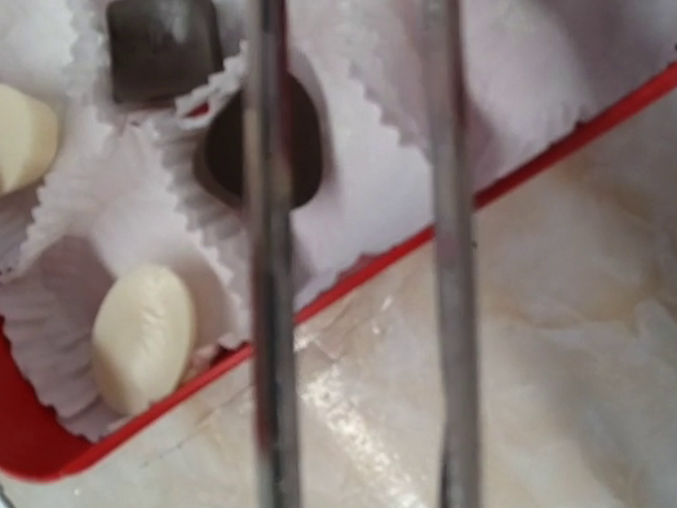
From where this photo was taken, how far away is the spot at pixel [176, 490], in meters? Its depth is about 0.193 m.
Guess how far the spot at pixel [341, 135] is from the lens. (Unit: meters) 0.160 m from the camera.
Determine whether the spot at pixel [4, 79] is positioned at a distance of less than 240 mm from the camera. Yes
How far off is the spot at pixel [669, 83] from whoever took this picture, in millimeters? The camera is 97 mm from the spot at pixel [669, 83].
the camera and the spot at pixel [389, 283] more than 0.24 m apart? No
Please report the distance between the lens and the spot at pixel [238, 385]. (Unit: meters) Depth: 0.184 m.
